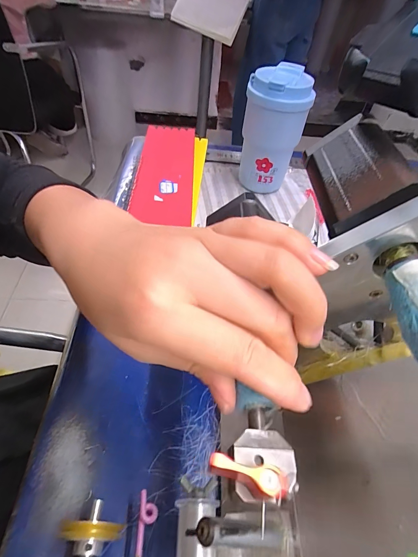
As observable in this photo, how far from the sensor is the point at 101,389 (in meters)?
0.280

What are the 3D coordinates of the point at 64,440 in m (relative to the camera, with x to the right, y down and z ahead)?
(-0.115, 0.129, 0.245)

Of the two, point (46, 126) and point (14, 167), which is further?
point (46, 126)

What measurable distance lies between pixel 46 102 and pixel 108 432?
5.494 ft

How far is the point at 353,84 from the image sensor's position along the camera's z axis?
0.158m

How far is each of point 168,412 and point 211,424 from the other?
39mm

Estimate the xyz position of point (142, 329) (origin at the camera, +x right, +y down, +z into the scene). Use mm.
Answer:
(-27, 21, 123)

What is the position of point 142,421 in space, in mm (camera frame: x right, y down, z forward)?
(-57, 122, 262)

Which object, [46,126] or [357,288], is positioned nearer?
[357,288]

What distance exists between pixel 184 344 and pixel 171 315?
13mm

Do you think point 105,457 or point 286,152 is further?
point 286,152

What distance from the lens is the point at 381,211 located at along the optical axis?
124mm

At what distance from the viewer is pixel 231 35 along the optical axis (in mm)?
1082

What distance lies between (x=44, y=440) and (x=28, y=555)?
0.069 metres

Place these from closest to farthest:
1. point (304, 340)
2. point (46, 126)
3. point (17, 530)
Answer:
point (304, 340)
point (17, 530)
point (46, 126)

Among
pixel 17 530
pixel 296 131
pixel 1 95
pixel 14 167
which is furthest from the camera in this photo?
pixel 1 95

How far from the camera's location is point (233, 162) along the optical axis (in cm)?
53.0

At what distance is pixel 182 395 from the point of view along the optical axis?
27.5 centimetres

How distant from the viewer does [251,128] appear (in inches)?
16.18

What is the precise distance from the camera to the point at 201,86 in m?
1.433

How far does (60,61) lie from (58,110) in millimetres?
242

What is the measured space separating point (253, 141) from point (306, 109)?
2.97 inches

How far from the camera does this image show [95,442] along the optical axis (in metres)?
0.247
